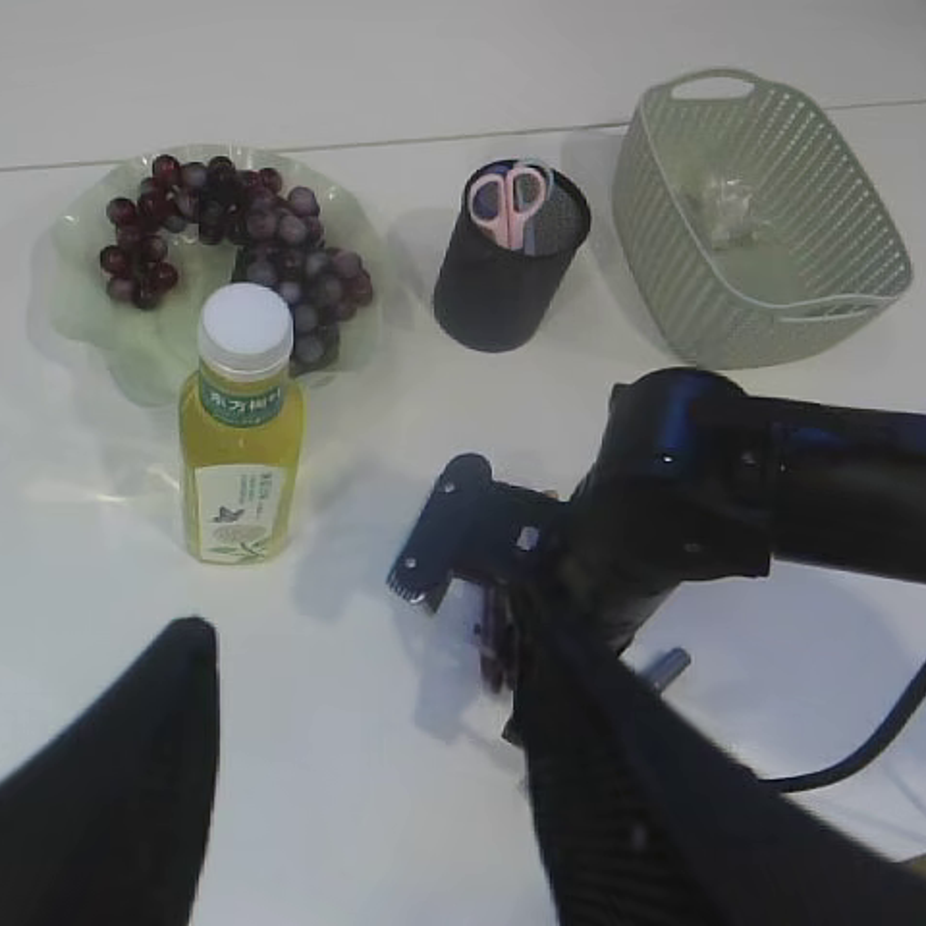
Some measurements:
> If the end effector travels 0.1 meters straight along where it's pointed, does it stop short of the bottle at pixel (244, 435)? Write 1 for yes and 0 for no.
1
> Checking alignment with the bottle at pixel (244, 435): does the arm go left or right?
left
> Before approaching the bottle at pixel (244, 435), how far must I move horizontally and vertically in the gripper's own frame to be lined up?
left: 0.057 meters, down: 0.086 meters
